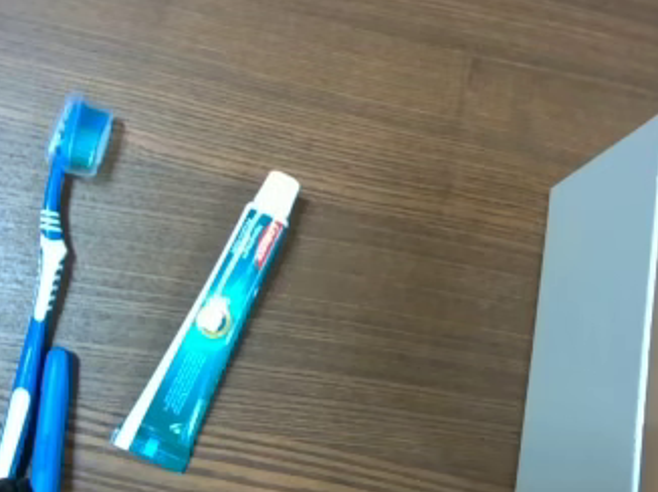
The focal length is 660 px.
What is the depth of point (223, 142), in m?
0.328
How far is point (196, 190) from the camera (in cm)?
32.1
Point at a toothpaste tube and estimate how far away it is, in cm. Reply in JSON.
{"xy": [156, 436], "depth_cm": 29.1}
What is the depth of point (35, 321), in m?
0.289
